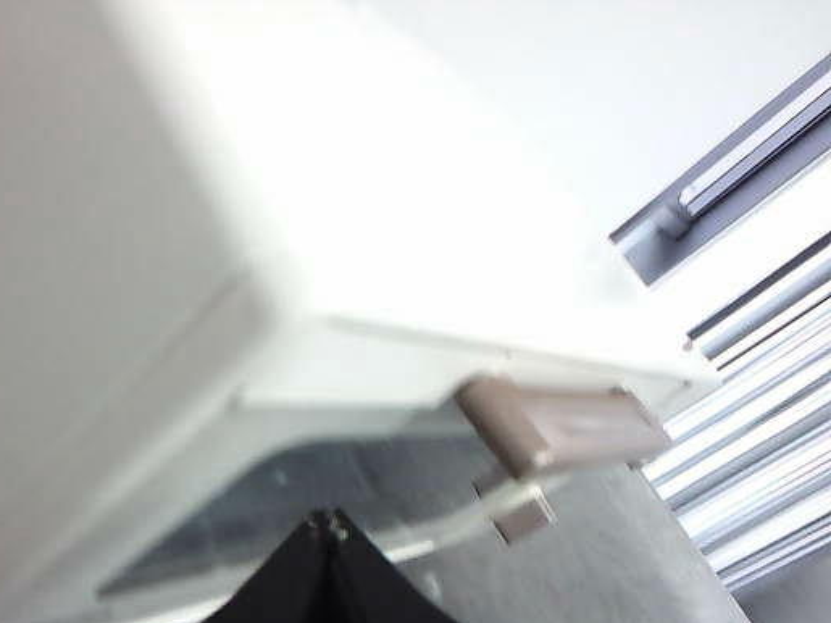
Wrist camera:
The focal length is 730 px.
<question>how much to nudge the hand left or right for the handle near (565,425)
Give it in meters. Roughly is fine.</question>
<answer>0.06 m right</answer>
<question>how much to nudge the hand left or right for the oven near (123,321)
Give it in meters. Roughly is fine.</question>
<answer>0.04 m left</answer>
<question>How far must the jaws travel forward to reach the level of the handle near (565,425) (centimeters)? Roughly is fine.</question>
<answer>8 cm</answer>
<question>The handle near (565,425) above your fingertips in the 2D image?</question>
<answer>yes</answer>
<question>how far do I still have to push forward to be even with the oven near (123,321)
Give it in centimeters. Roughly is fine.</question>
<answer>3 cm</answer>
